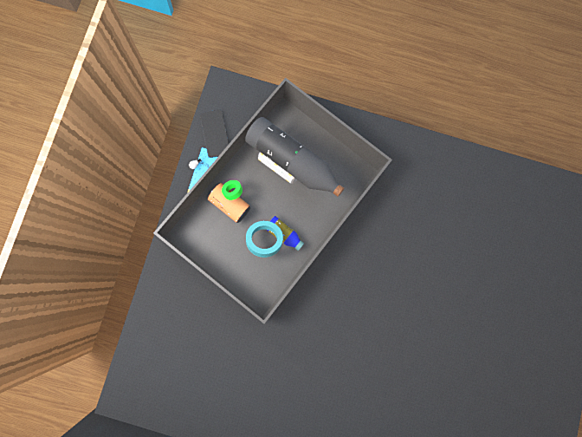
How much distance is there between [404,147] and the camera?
1404 millimetres

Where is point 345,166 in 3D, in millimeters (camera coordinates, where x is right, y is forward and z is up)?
(172, 1374, 165)

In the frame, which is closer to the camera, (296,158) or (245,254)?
(296,158)

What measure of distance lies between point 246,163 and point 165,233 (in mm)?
333

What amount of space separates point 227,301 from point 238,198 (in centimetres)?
31.5

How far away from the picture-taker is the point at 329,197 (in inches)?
53.40

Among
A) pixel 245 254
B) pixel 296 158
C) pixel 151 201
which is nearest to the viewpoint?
pixel 296 158

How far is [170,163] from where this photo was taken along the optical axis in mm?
2022

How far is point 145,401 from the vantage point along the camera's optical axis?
1.228m

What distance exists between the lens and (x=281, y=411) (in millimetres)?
1258

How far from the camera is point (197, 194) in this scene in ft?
4.229

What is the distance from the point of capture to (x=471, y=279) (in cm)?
136.2

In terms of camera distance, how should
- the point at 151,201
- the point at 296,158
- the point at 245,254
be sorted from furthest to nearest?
the point at 151,201, the point at 245,254, the point at 296,158

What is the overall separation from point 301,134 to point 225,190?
0.323 meters

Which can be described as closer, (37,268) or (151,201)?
(37,268)

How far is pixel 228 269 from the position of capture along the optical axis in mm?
1298

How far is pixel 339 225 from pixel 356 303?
26.6 centimetres

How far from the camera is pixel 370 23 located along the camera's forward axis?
2.211 m

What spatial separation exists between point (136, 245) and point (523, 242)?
61.55 inches

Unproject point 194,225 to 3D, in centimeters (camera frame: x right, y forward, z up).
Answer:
(-30.0, 130.7, -2.0)

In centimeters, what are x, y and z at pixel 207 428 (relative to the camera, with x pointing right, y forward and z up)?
(-24.4, 123.3, -61.3)

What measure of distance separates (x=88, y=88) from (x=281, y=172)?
1.978 ft
